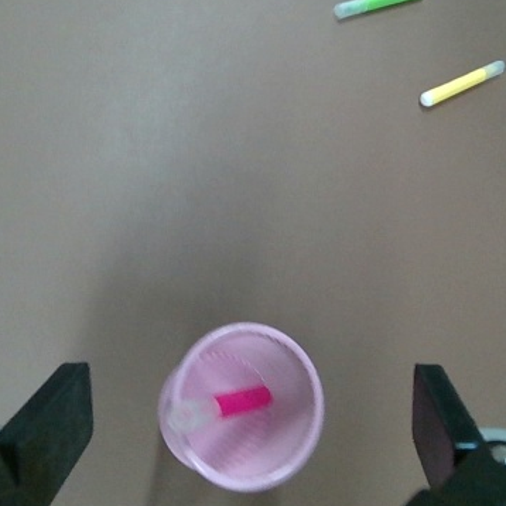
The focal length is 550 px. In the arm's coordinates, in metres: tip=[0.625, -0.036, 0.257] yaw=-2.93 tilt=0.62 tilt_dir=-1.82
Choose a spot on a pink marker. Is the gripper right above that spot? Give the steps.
Pink marker: pixel (190, 414)
Going straight down, the gripper lands at: (188, 427)
Offset right in the image ≈ 0.001 m
Offset up in the image ≈ 0.006 m
Image right, in the arm's axes = (cos(yaw), sin(yaw)) = (cos(-2.93), sin(-2.93)) = (-0.978, -0.210)
Image up, in the arm's axes = (-sin(yaw), cos(yaw)) = (0.210, -0.978)
Move = offset right * image right + offset up * image up = 0.001 * (-0.978, -0.210) + 0.006 * (0.210, -0.978) = (0.000, -0.006) m
Goal = tip + move = (0.625, -0.036) + (0.000, -0.006) = (0.625, -0.042) m
Distance to move = sqrt(0.000^2 + (-0.006)^2) = 0.006 m
Lined up (within 0.02 m)? 0.006 < 0.02, so yes
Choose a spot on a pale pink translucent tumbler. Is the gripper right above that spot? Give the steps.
Pale pink translucent tumbler: pixel (246, 452)
Going straight down, the gripper lands at: (188, 427)
Offset right in the image ≈ 0.054 m
Offset up in the image ≈ -0.012 m
Image right, in the arm's axes = (cos(yaw), sin(yaw)) = (cos(-2.93), sin(-2.93)) = (-0.978, -0.210)
Image up, in the arm's axes = (-sin(yaw), cos(yaw)) = (0.210, -0.978)
Move = offset right * image right + offset up * image up = 0.054 * (-0.978, -0.210) + (-0.012) * (0.210, -0.978) = (-0.055, 0.000) m
Goal = tip + move = (0.625, -0.036) + (-0.055, 0.000) = (0.570, -0.036) m
Distance to move = sqrt((-0.055)^2 + 0.000^2) = 0.055 m
Lined up (within 0.02 m)? 0.055 >= 0.02, so no
